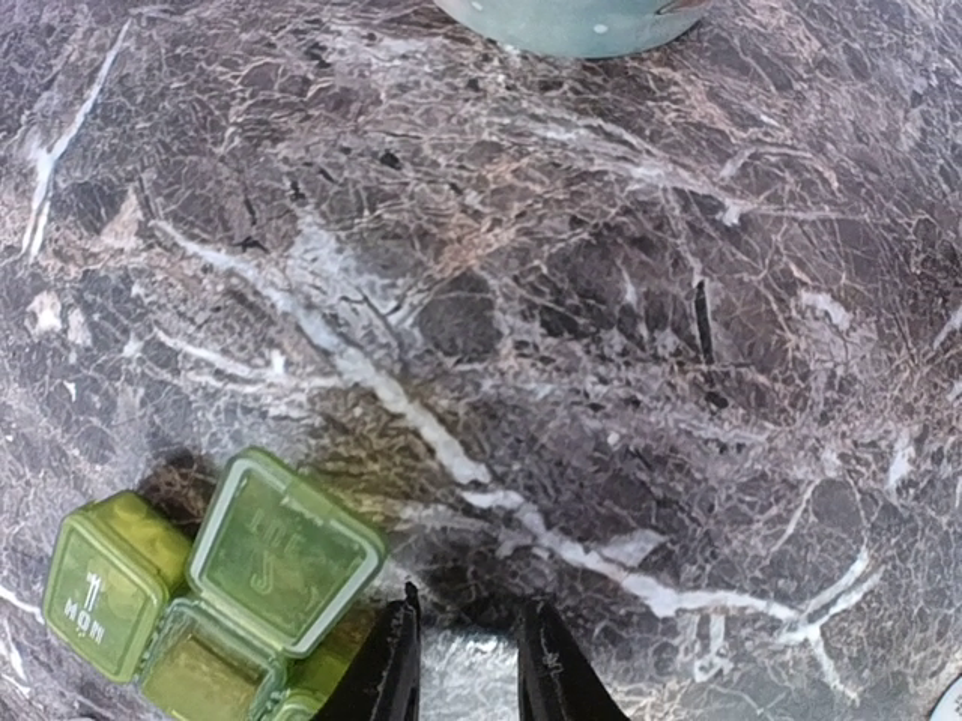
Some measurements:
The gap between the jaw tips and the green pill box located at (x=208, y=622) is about 5 centimeters.
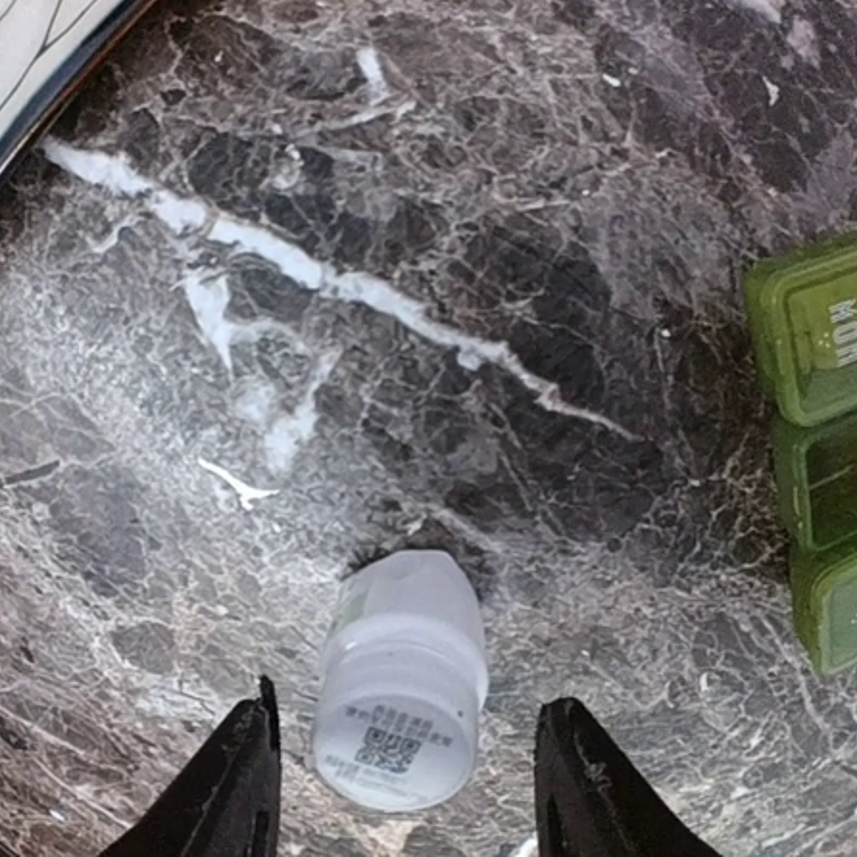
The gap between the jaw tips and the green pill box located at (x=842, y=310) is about 10 centimeters.
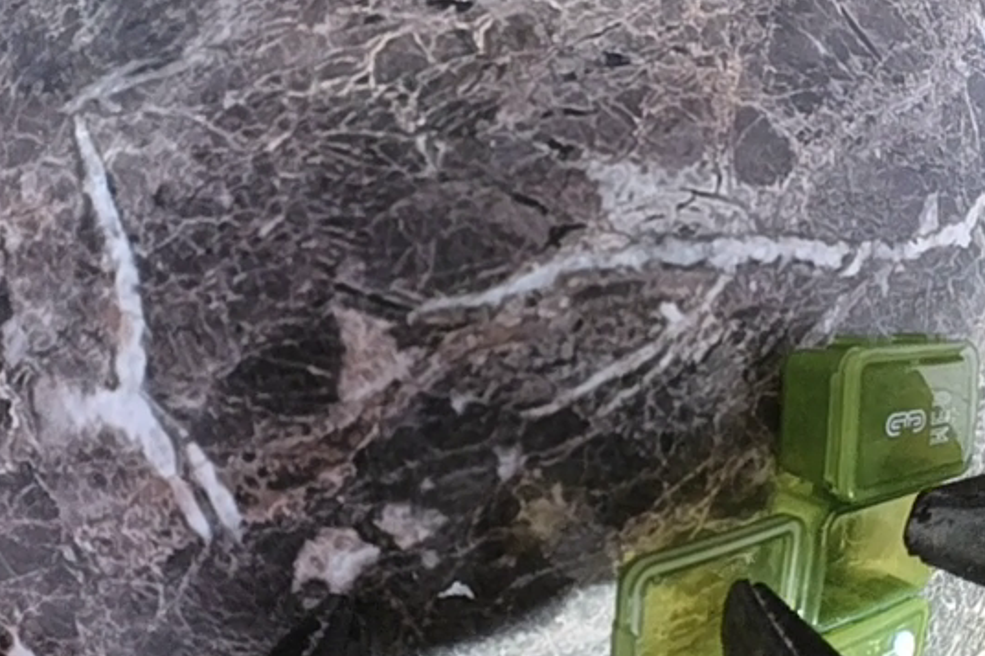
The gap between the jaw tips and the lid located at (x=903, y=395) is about 8 centimeters.
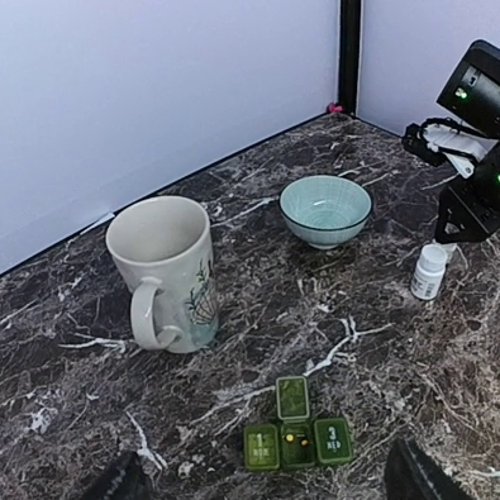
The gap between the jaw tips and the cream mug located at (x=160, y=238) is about 34 centimeters.
